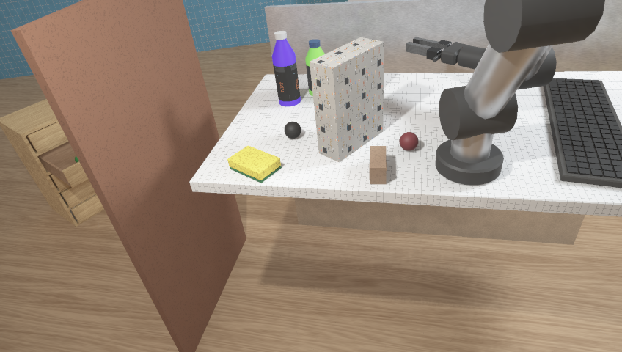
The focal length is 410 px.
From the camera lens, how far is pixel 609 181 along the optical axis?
0.721m

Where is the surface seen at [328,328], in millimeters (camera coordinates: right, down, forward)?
(62, 524, 1415)

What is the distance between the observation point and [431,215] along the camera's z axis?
5.446 feet

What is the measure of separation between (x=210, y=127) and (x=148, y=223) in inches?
17.55

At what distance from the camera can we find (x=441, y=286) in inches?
59.34

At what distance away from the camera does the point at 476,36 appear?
1.216 meters

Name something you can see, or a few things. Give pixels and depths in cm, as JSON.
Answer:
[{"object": "box", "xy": [348, 97], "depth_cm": 80.9}, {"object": "sponge", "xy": [254, 163], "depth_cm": 84.7}, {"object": "ball", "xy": [293, 130], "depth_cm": 93.8}, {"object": "keyboard", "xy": [584, 132], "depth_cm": 84.0}]

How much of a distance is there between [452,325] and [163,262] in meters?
0.953

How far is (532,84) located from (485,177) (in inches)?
10.37

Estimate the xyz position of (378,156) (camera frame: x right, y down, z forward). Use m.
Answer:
(0.131, -0.038, 0.802)

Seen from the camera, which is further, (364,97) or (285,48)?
(285,48)

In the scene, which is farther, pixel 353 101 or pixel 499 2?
pixel 353 101

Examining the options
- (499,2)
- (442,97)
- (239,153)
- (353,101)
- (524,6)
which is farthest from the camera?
(239,153)

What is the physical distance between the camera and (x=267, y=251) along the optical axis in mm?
1731

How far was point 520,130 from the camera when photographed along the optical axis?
35.47 inches

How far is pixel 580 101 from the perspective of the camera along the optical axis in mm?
945

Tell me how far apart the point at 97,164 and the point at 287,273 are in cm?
90.7

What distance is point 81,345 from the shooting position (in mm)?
1454
